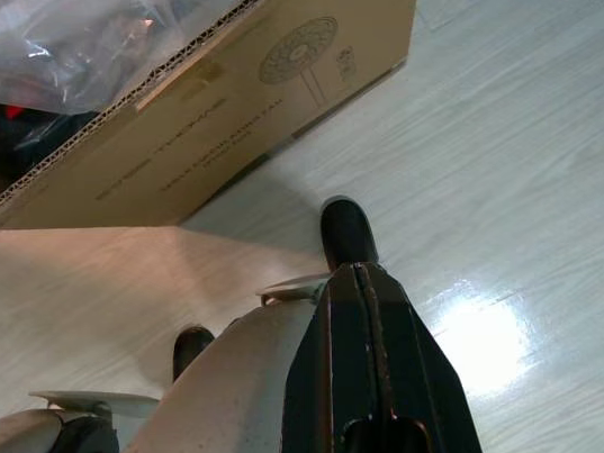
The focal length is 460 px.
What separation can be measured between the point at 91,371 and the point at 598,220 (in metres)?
0.754

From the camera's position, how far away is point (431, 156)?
60.4 cm

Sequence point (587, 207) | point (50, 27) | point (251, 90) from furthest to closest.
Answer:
1. point (587, 207)
2. point (251, 90)
3. point (50, 27)

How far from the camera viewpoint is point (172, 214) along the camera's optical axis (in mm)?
606

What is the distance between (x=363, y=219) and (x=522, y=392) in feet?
1.012

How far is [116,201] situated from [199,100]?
0.159 meters

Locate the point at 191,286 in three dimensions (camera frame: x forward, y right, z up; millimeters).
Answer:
(654, -157, -85)

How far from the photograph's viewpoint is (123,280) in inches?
26.74

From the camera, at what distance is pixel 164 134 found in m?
0.342

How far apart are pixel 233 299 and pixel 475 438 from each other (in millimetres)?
604

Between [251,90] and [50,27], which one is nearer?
[50,27]

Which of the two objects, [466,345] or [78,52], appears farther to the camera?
[466,345]

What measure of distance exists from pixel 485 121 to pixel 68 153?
508 millimetres

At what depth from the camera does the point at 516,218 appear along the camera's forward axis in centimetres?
58.9

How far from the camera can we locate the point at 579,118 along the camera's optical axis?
579mm

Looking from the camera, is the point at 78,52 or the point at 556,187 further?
the point at 556,187

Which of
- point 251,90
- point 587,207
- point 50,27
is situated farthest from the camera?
point 587,207

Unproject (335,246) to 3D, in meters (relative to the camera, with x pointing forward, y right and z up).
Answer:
(0.617, 0.046, -0.028)

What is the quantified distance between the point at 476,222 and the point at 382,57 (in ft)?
0.811

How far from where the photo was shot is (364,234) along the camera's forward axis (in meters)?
0.607

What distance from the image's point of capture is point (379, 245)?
0.613 meters

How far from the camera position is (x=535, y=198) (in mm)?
585

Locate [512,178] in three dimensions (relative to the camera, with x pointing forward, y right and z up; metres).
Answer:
(0.590, 0.280, 0.064)
